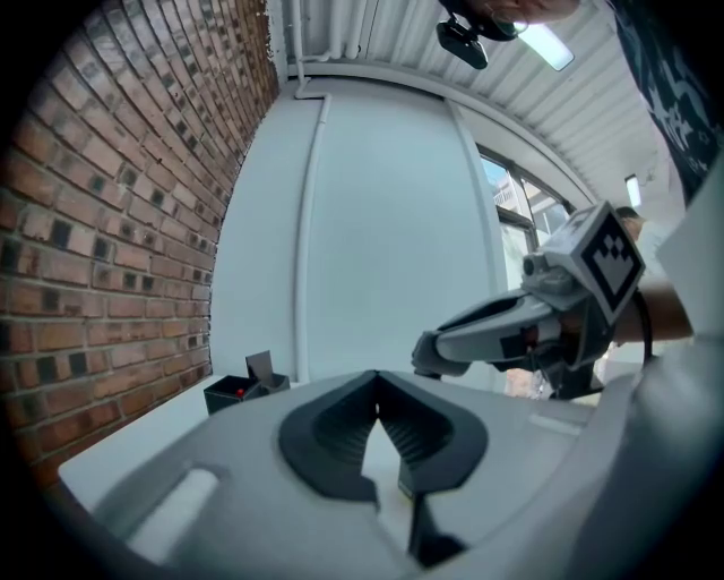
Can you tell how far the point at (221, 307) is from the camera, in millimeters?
542 millimeters
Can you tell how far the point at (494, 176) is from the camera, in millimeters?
1246 millimeters
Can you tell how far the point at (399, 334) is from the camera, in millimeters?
639 millimeters
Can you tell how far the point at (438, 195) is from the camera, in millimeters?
741 millimeters
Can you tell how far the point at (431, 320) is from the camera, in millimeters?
664 millimeters
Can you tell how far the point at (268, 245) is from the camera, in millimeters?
599 millimeters
